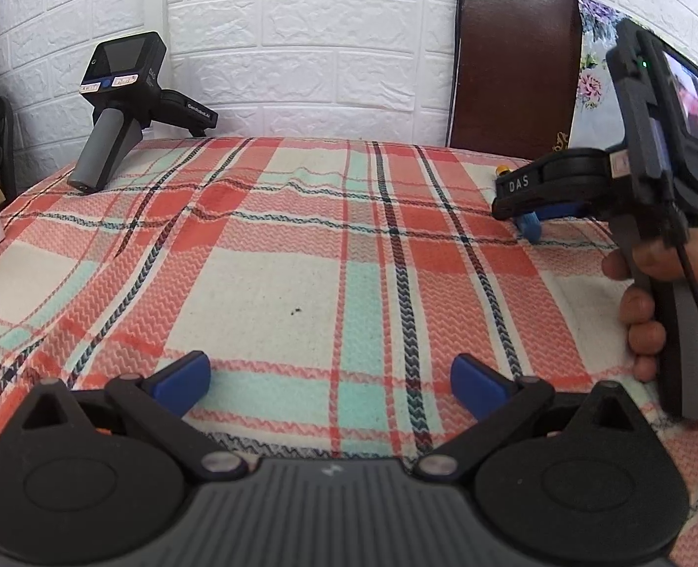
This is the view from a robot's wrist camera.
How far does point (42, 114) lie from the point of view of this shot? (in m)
0.390 m from the camera.
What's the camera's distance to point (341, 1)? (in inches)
Point (341, 1) sits about 13.6 in away.
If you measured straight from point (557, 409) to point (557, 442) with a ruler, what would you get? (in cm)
It comes to 1.8 cm.
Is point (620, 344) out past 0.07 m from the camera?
Yes.
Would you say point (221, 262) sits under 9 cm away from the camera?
No.
